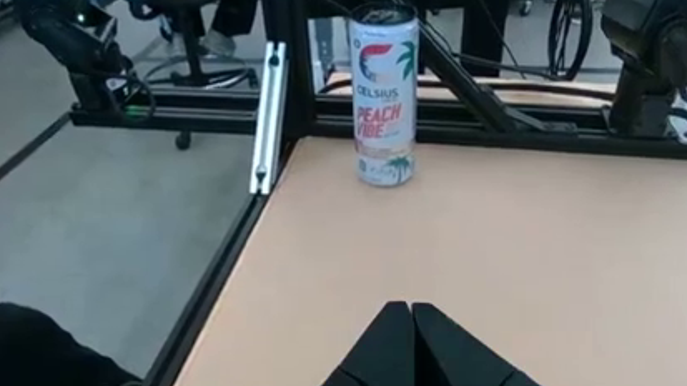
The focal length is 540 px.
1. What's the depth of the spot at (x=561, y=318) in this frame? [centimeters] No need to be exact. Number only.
38
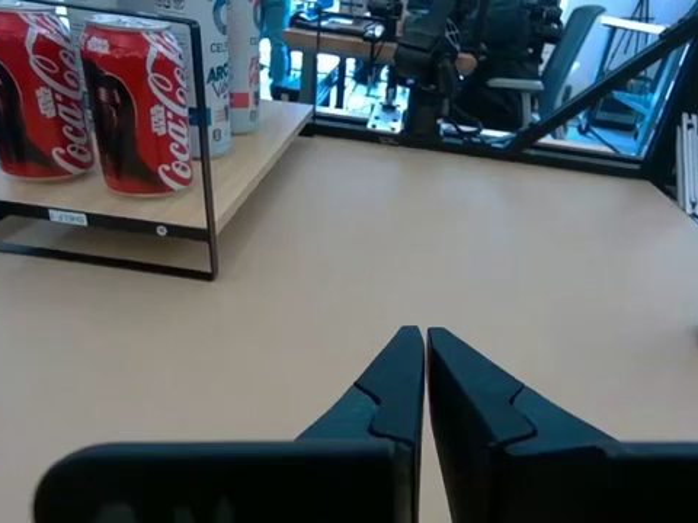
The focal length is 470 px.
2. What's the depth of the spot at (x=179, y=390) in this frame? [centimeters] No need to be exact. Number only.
28
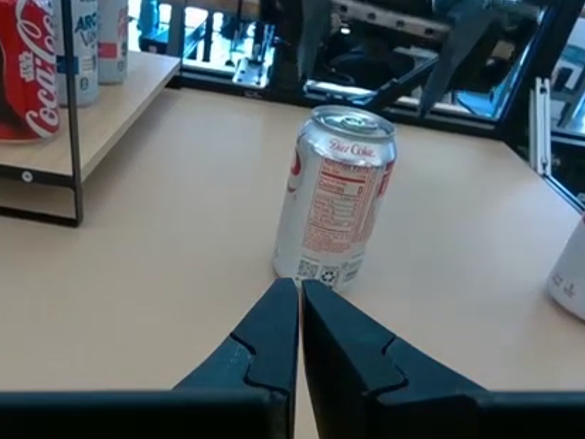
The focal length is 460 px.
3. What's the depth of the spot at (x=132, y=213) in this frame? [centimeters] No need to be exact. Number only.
38
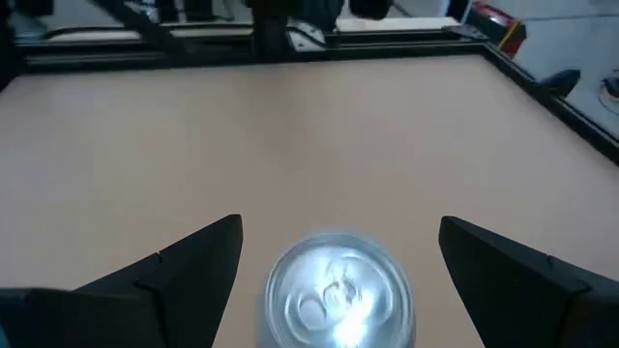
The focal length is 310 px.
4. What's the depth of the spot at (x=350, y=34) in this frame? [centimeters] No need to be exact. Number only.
52
